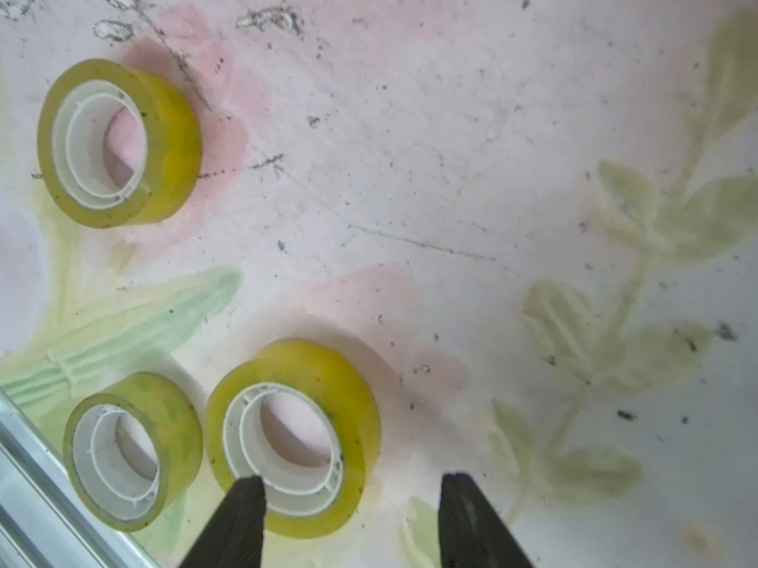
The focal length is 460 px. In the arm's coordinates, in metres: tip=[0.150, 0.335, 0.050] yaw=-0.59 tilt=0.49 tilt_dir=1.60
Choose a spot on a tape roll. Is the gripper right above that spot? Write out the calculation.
Tape roll: at (314, 497)
Going straight down, the gripper lands at: (381, 436)
Offset right in the image ≈ -0.017 m
Offset up in the image ≈ -0.018 m
Image right, in the arm's axes = (cos(yaw), sin(yaw)) = (cos(-0.59), sin(-0.59)) = (0.831, -0.556)
Image up, in the arm's axes = (-sin(yaw), cos(yaw)) = (0.556, 0.831)
Move = offset right · image right + offset up · image up = -0.017 · (0.831, -0.556) + (-0.018) · (0.556, 0.831) = (-0.024, -0.006) m
Goal = tip + move = (0.150, 0.335) + (-0.024, -0.006) = (0.126, 0.329) m
Distance to move = √((-0.024)² + (-0.006)²) = 0.025 m
Lined up (within 0.02 m)? 0.025 ≥ 0.02, so no
